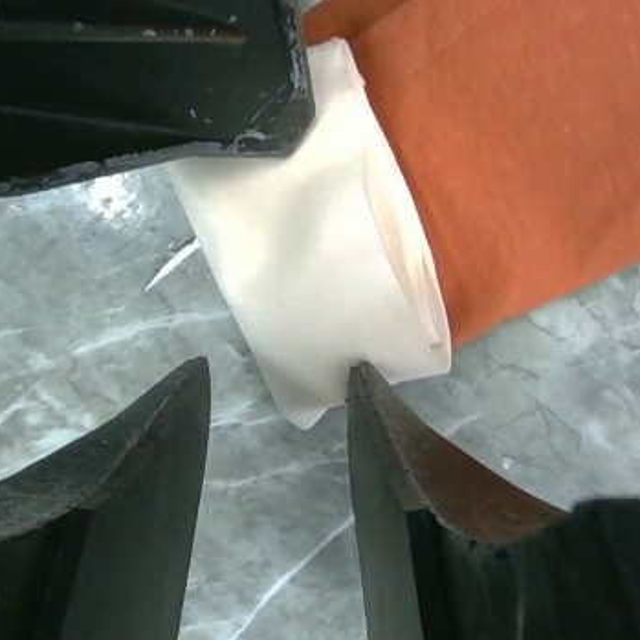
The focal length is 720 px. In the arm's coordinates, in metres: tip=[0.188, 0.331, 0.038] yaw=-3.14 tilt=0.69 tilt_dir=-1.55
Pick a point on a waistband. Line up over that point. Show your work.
Waistband: at (305, 257)
Spot straight below the gripper: (276, 366)
Offset right in the image ≈ 0.006 m
Offset up in the image ≈ 0.025 m
Image right, in the arm's axes = (cos(yaw), sin(yaw)) = (cos(-3.14), sin(-3.14)) = (-1.000, -0.002)
Image up, in the arm's axes = (-sin(yaw), cos(yaw)) = (0.002, -1.000)
Move = offset right * image right + offset up * image up = 0.006 * (-1.000, -0.002) + 0.025 * (0.002, -1.000) = (-0.006, -0.025) m
Goal = tip + move = (0.188, 0.331) + (-0.006, -0.025) = (0.182, 0.306) m
Distance to move = sqrt((-0.006)^2 + (-0.025)^2) = 0.026 m
Lined up to begin with (within 0.02 m)? 0.026 >= 0.02, so no
